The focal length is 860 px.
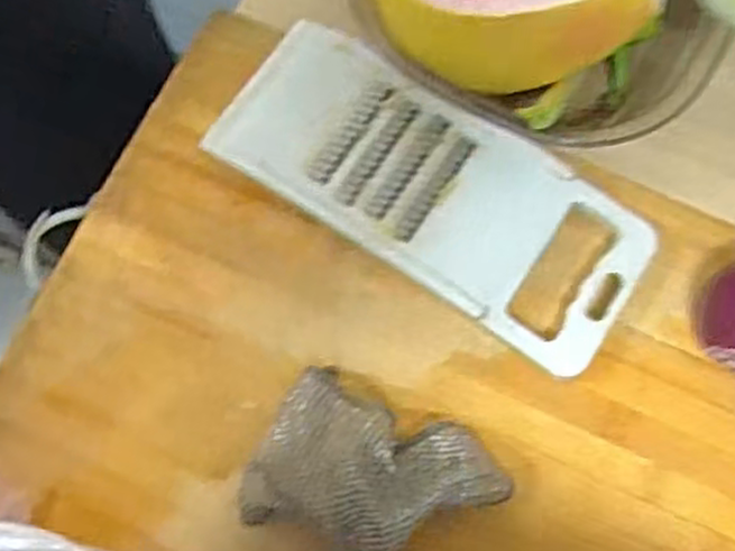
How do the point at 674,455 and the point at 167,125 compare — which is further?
the point at 167,125

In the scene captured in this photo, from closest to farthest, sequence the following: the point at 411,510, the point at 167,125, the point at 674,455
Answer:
the point at 411,510, the point at 674,455, the point at 167,125

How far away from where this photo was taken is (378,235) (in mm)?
481

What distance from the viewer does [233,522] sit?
0.462 m

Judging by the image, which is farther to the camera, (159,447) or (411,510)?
(159,447)

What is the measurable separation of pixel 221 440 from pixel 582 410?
20.2 centimetres

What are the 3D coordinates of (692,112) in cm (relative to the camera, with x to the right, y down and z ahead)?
(20.8, -10.4, 53.7)

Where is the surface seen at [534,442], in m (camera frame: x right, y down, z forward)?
(0.093, 0.093, 0.470)

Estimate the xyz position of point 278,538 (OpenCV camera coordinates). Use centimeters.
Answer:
(-4.7, 14.0, 45.9)

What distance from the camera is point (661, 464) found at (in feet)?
1.537

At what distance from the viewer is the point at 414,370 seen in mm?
484

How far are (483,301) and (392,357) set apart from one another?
0.061 metres

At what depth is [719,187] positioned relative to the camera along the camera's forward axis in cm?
54.0

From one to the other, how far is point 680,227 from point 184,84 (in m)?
0.311

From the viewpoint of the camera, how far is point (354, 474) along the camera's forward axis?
1.398 feet

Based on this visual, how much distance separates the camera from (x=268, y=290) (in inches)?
19.71

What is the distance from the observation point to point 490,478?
442mm

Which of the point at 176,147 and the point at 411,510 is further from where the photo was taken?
the point at 176,147

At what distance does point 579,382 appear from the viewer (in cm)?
47.4

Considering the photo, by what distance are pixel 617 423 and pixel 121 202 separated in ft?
1.024

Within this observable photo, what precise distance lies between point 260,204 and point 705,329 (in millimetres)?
268

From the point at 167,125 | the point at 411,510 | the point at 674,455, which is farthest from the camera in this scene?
the point at 167,125

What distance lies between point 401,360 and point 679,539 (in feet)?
0.588
